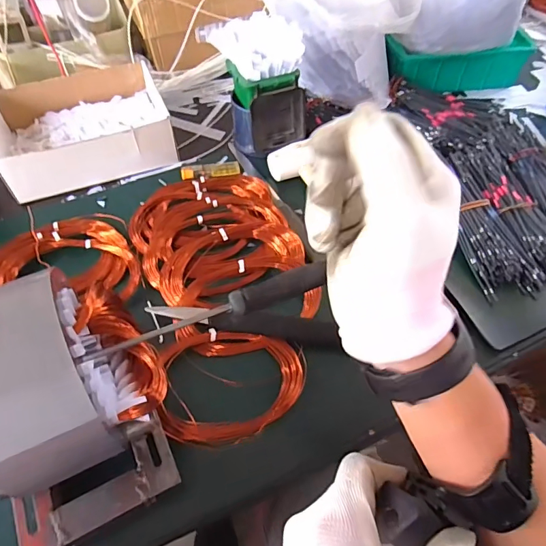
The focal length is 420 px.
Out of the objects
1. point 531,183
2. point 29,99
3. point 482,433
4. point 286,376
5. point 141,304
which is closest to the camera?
point 482,433

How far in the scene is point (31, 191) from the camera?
23.46 inches

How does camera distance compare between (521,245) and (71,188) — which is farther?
(71,188)

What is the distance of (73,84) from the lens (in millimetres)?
670

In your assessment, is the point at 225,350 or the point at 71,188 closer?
the point at 225,350

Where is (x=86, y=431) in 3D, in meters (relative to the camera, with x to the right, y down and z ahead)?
(-0.119, 0.101, 0.267)

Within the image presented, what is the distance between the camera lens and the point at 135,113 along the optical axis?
68.7cm

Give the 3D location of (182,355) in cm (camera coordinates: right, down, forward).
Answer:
(-9.9, 9.0, 46.1)

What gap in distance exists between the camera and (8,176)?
567 mm

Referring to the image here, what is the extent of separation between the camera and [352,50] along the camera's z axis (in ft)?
2.04

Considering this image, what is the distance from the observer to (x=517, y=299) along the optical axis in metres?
0.52

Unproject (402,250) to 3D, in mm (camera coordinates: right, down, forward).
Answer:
(63, -11, 208)

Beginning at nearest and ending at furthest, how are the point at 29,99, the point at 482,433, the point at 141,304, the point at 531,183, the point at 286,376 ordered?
the point at 482,433, the point at 286,376, the point at 141,304, the point at 531,183, the point at 29,99

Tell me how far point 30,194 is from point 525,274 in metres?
0.66

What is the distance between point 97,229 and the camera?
543 millimetres

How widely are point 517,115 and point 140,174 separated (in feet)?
2.09

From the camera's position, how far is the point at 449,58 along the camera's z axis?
0.72m

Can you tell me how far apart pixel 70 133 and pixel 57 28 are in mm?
244

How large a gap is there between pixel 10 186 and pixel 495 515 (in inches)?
25.39

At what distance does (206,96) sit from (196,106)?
0.03 m

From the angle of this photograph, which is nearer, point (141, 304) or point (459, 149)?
point (141, 304)

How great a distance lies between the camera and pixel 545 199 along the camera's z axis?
1.891ft

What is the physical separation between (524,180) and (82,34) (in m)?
0.76
